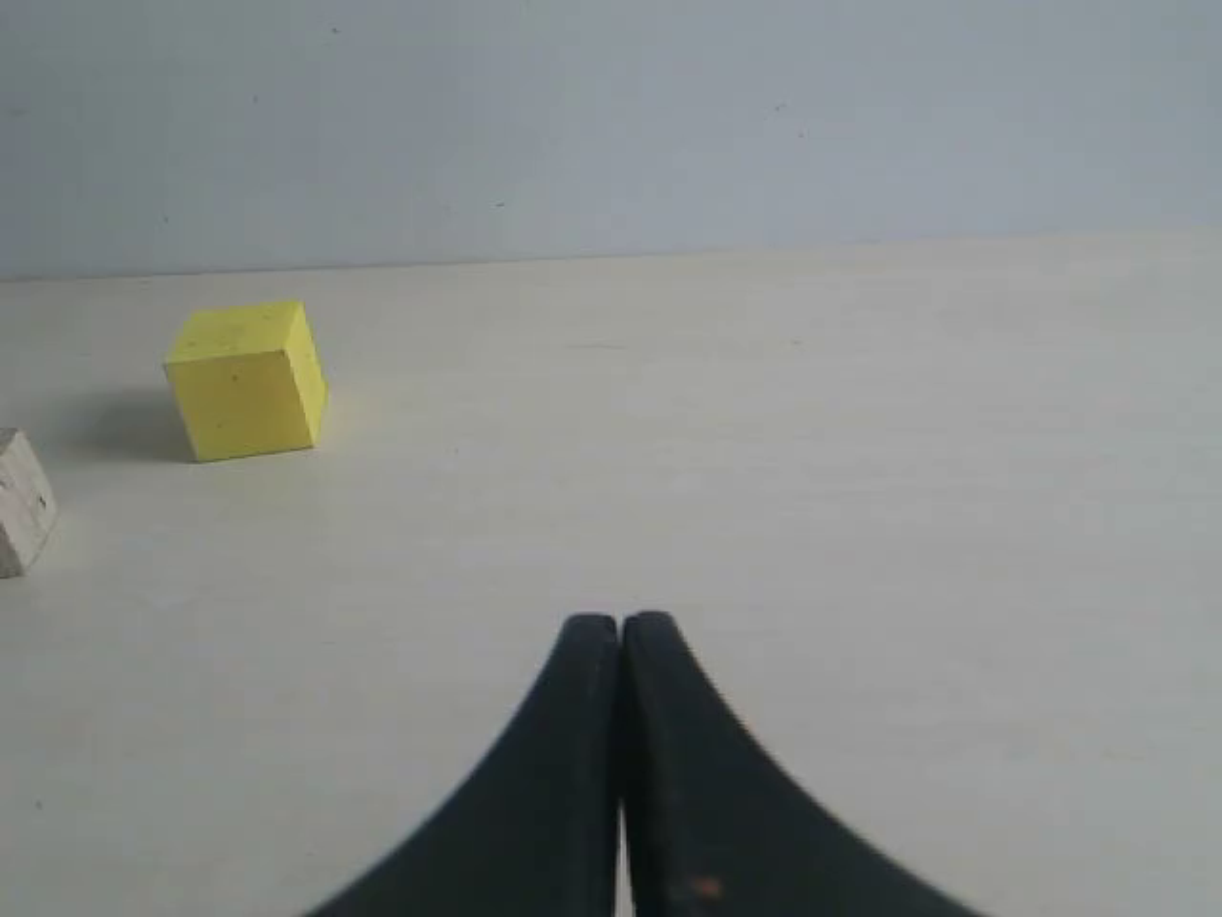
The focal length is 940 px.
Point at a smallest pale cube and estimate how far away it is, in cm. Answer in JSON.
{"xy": [27, 505], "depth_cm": 44.1}
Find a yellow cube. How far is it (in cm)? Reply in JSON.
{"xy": [243, 371], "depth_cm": 47.4}
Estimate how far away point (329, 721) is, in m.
0.346
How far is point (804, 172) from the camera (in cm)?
66.3
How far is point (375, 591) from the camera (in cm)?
40.2
